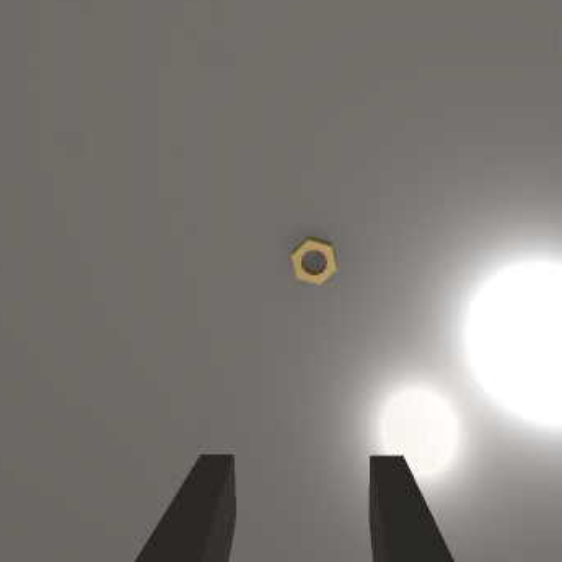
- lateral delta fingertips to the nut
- 0.003 meters right
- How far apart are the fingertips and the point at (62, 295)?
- 0.240 meters
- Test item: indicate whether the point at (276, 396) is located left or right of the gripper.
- left
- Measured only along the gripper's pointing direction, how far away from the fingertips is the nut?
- 0.192 meters
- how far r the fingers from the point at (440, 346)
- 0.214 meters
